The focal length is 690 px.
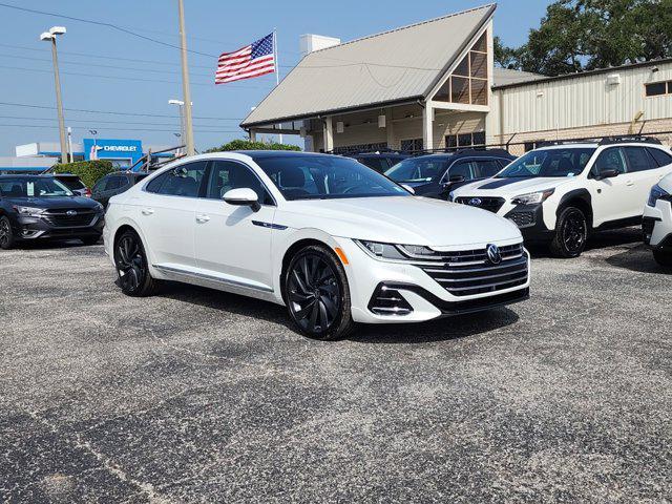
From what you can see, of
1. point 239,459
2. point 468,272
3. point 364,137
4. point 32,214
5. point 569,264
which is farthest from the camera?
point 364,137

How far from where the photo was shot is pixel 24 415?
12.8 ft

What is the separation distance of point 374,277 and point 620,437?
206cm

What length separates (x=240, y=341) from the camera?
5.43 m

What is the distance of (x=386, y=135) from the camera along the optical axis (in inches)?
1326

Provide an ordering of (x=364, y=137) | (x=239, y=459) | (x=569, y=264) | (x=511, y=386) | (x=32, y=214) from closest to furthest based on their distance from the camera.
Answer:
1. (x=239, y=459)
2. (x=511, y=386)
3. (x=569, y=264)
4. (x=32, y=214)
5. (x=364, y=137)

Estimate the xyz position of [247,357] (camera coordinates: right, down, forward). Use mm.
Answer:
(-641, 762, 4969)

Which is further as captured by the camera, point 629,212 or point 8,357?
point 629,212

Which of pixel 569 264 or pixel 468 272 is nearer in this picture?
pixel 468 272

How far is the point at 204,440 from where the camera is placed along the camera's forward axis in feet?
11.4

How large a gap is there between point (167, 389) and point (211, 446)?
1009mm

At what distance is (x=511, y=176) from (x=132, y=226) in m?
6.10

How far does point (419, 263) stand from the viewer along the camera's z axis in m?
4.95

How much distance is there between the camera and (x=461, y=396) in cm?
400

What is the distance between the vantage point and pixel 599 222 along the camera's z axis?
33.1 ft

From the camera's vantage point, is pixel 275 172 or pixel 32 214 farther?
pixel 32 214

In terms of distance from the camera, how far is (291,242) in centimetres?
552

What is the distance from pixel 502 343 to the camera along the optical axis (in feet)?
16.9

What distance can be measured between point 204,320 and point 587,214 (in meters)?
6.23

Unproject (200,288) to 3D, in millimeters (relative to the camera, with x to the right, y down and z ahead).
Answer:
(-1586, 423, 8023)

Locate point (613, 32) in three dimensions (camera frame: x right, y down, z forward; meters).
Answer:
(17.34, -13.73, 42.94)

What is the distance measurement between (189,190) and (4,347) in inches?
89.5

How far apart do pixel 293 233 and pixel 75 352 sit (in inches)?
75.2
